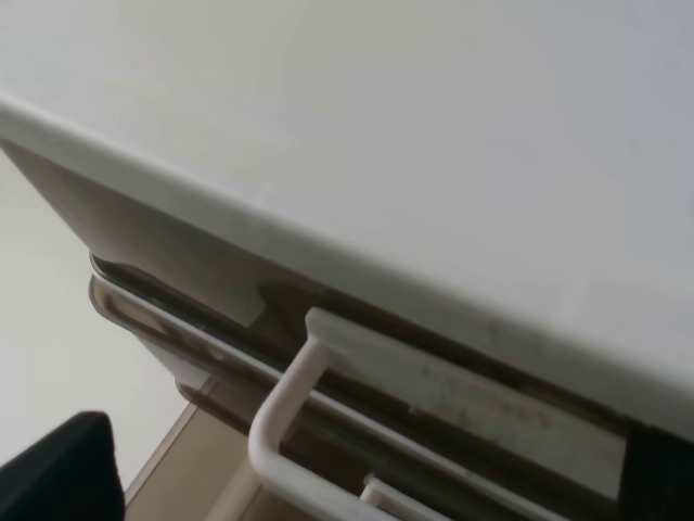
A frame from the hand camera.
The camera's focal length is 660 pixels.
Say the depth of the surface at (626,460). Measure in cm.
Answer: It's about 10 cm away.
The surface at (22,377) and the surface at (646,502): which of them is farther from the lens?
Answer: the surface at (22,377)
Depth estimate for the surface at (643,467), please. Measure in cm.
Answer: That's 10 cm.
